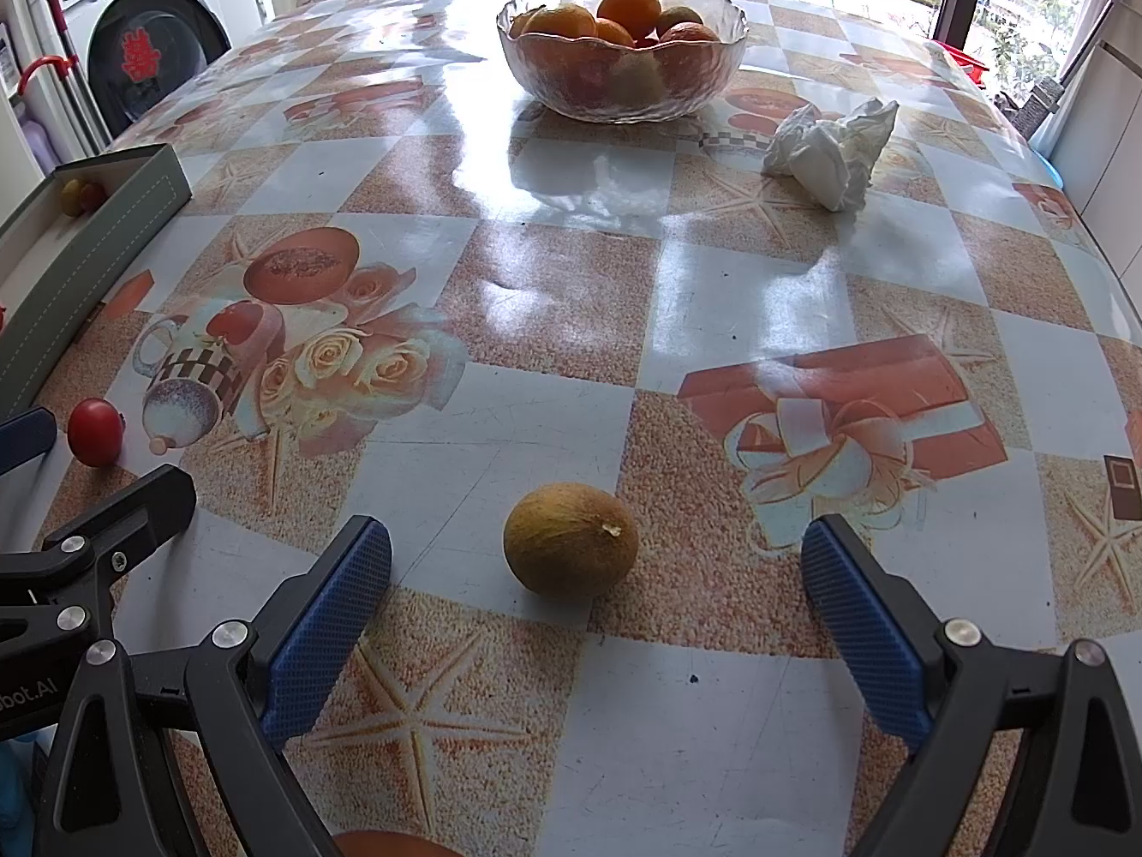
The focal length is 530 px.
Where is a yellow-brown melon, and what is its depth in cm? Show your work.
Location: (570, 539)
Edges: (503, 534), (639, 549)
Size in the image = sqrt((639 - 503)^2 + (549 - 534)^2) = 137 px
Real size ≈ 2.7 cm
Depth = focal length * real size / size in the image = 530 * 2.7 / 137 = 10.4 cm
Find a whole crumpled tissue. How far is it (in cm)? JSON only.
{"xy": [832, 154], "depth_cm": 16.2}
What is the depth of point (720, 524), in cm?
11.8
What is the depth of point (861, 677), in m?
0.075
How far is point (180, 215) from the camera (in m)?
0.203
